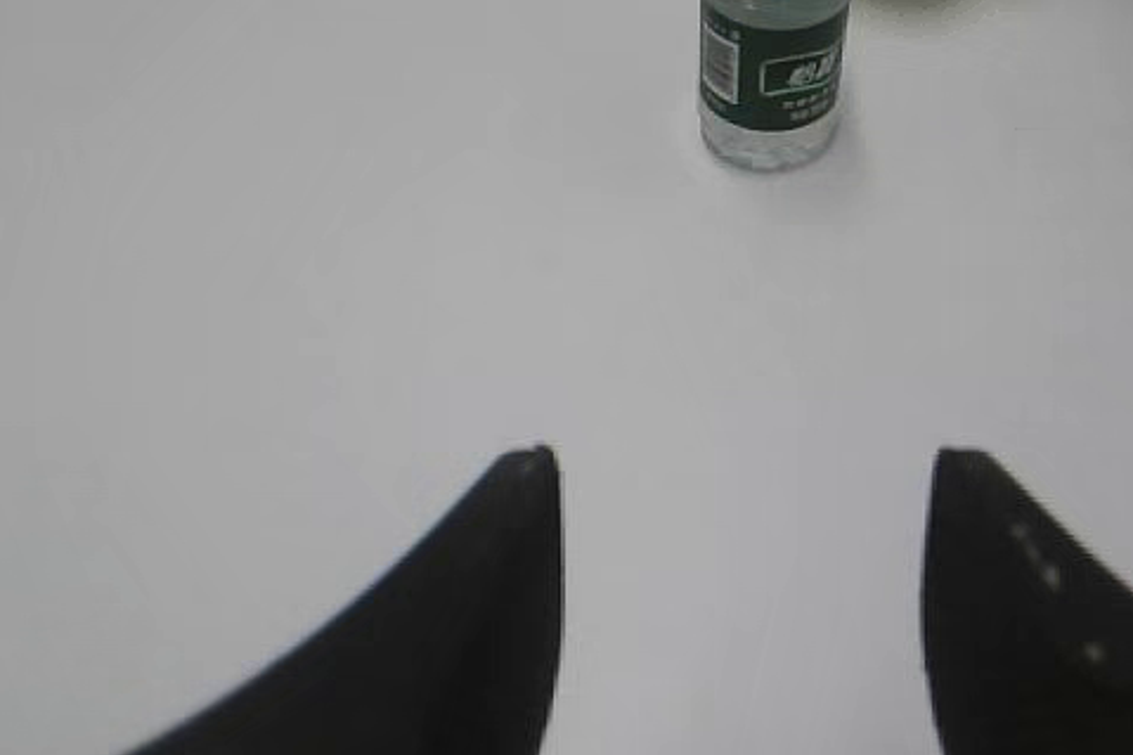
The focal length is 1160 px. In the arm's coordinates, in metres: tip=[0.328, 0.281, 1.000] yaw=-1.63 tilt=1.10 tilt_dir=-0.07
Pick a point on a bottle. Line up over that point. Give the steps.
Bottle: at (779, 5)
Where the gripper would land: below the image
Error right in the image ~ 0.022 m
Error up in the image ~ 0.286 m
Image right, in the arm's axes = (cos(yaw), sin(yaw)) = (cos(-1.63), sin(-1.63)) = (-0.059, -0.998)
Image up, in the arm's axes = (-sin(yaw), cos(yaw)) = (0.998, -0.059)
Move = error right * image right + error up * image up = 0.022 * (-0.059, -0.998) + 0.286 * (0.998, -0.059) = (0.284, -0.039) m
New position = tip + move = (0.328, 0.281) + (0.284, -0.039) = (0.612, 0.242) m
Length of the move = sqrt(0.284**2 + (-0.039)**2) = 0.287 m
Lined up to begin with (within 0.02 m)? 0.287 >= 0.02, so no
